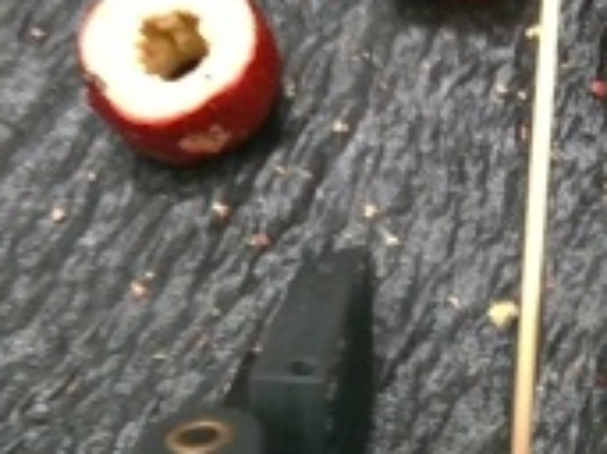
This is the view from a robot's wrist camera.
Question: depth of the thin wooden skewer near 534,193
I need it in inches.
Answer: In this image, the depth of the thin wooden skewer near 534,193 is roughly 4.8 inches.

Question: The thin wooden skewer near 534,193 and point 381,118: distance? I need it in inches.
Answer: From the thin wooden skewer near 534,193 to point 381,118 it is 1.1 inches.

Question: From where the camera sits, does point 360,260 lie nearer than point 299,97?
Answer: yep

Question: Along the viewing direction, how far away is point 566,140? I need it in inches.
Answer: Point 566,140 is at a depth of 4.9 inches.

Question: Checking: how far is point 537,108 from my camera right now? I need it in inches.
Answer: In this image, the depth of point 537,108 is roughly 4.9 inches.

Question: Find the depth of point 488,168. I need it in inches.
Answer: Measured from the camera, point 488,168 is 4.9 inches away.

Question: how far away is point 381,118 from the camera in this shot
I need it in inches.
Answer: The image puts point 381,118 at a depth of 5.2 inches.

